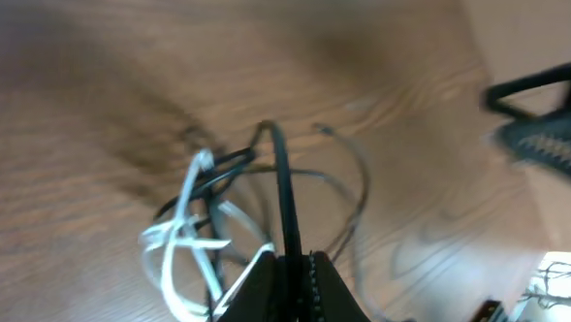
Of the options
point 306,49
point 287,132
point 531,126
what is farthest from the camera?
point 306,49

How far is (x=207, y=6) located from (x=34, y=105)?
0.216 meters

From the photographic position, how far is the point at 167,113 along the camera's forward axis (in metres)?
0.333

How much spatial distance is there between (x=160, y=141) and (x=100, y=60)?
95mm

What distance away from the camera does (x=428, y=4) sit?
0.681m

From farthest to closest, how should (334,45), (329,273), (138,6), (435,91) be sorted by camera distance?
(435,91)
(334,45)
(138,6)
(329,273)

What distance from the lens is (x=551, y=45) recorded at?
668mm

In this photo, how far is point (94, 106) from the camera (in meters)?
0.299

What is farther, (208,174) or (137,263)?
(208,174)

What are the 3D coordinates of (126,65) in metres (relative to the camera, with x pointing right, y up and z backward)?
(-0.161, 0.097, -0.321)

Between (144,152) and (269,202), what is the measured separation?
14.6cm

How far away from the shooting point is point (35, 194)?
0.264 metres

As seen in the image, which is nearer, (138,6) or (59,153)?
(59,153)

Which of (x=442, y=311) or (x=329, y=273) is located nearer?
(x=329, y=273)

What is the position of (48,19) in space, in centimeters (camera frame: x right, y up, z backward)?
(-21.7, 13.0, -29.2)

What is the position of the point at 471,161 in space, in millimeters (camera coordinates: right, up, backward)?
(393, -1, -650)

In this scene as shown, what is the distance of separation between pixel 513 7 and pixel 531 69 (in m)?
0.149

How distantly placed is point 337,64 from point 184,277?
0.365 meters

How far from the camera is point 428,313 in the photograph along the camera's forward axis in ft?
1.609

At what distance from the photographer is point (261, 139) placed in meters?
0.389

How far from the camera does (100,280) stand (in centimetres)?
27.7

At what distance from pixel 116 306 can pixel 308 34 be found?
41.0 cm

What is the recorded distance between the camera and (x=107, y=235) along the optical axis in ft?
0.935
